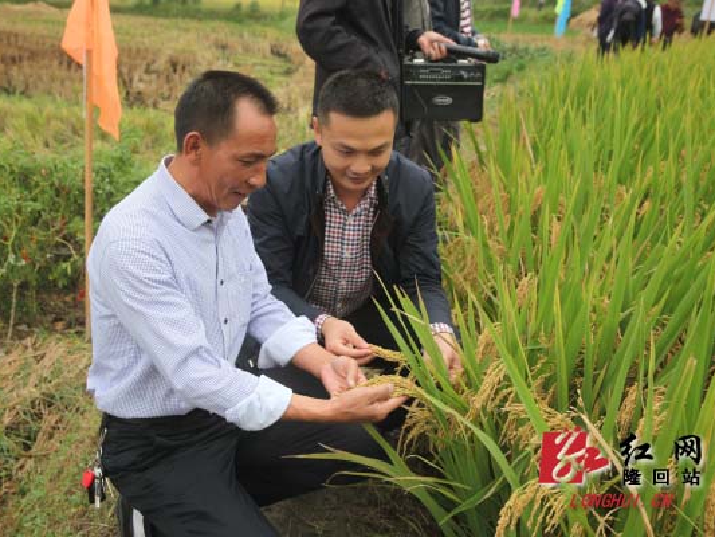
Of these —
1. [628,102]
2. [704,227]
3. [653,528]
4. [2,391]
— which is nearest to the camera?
[653,528]

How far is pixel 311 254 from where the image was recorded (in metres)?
2.04

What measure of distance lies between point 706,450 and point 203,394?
88cm

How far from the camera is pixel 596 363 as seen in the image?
4.76ft

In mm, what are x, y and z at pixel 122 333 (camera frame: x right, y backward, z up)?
(-484, -1467, -134)

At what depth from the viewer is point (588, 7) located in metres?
18.1

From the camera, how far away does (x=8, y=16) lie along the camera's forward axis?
186 inches

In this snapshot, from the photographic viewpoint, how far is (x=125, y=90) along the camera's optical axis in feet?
17.7

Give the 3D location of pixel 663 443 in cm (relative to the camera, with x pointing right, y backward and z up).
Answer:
(45, -106, -26)

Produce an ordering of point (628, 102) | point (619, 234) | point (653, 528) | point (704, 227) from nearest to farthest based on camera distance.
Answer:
1. point (653, 528)
2. point (704, 227)
3. point (619, 234)
4. point (628, 102)

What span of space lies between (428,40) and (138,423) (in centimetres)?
199

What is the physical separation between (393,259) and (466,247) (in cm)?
22

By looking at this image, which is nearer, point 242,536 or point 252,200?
point 242,536

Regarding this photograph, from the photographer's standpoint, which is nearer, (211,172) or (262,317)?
(211,172)

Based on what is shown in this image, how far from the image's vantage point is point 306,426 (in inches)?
66.4

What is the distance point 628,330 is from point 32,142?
367 centimetres

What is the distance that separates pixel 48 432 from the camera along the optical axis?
224cm

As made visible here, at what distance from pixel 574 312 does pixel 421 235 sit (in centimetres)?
66

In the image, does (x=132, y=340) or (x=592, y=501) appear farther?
(x=132, y=340)

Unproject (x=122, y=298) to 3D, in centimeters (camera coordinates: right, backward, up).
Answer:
(-45, -137, -6)

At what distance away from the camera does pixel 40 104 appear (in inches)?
183

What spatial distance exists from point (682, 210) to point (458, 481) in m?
1.27

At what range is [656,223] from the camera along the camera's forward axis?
6.45ft
